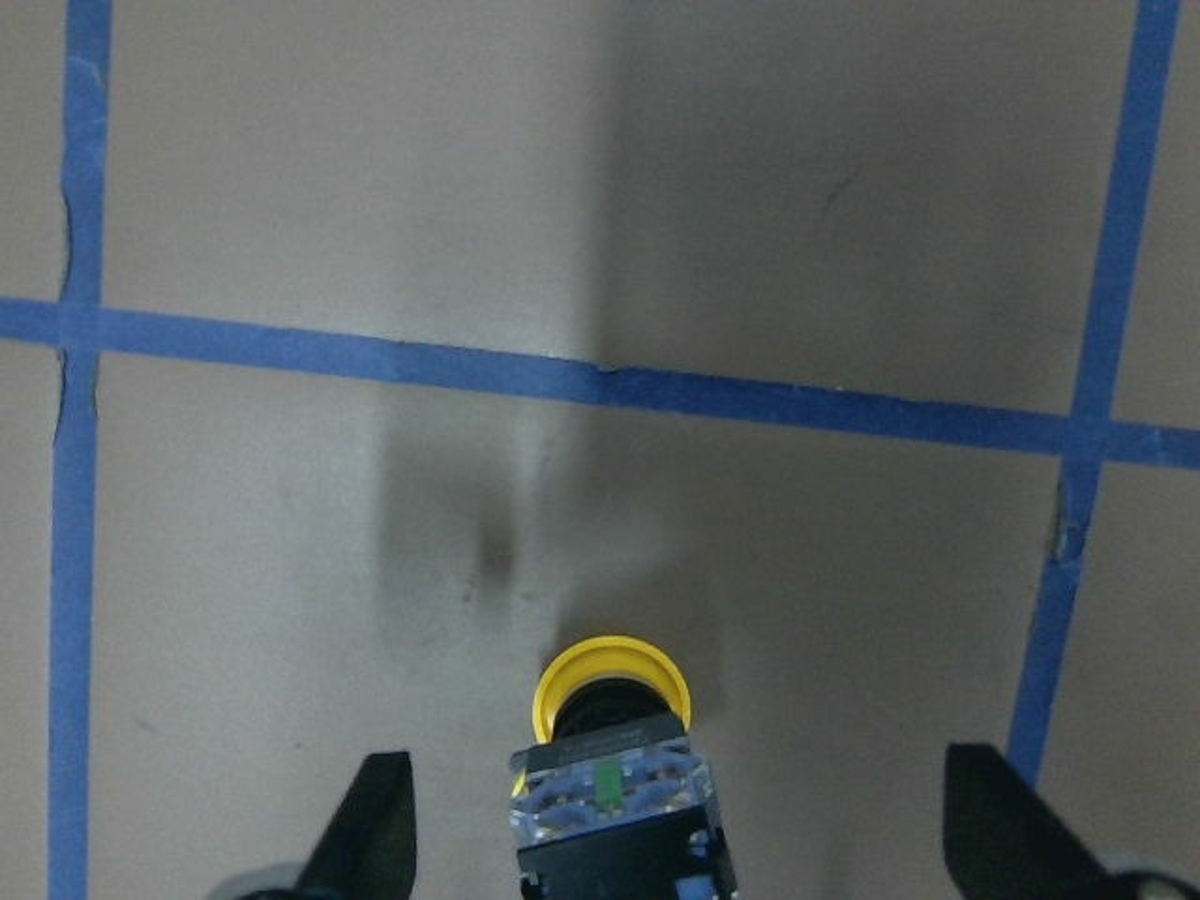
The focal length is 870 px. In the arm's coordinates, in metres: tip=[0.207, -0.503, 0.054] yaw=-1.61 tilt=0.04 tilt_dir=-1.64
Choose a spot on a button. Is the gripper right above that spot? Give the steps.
Button: pixel (610, 752)
Going straight down, the gripper lands at: (672, 765)
Error right in the picture ≈ -0.011 m
Error up in the picture ≈ 0.000 m
Picture right, in the arm's axes = (cos(yaw), sin(yaw)) = (cos(-1.61), sin(-1.61)) = (-0.039, -0.999)
Picture up, in the arm's axes = (-sin(yaw), cos(yaw)) = (0.999, -0.039)
Move = error right × picture right + error up × picture up = -0.011 × (-0.039, -0.999) + 0.000 × (0.999, -0.039) = (0.000, 0.011) m
Goal = tip + move = (0.207, -0.503) + (0.000, 0.011) = (0.207, -0.492) m
Length of the move = √(0.000² + 0.011²) = 0.011 m
Lined up (within 0.02 m)? 0.011 < 0.02, so yes
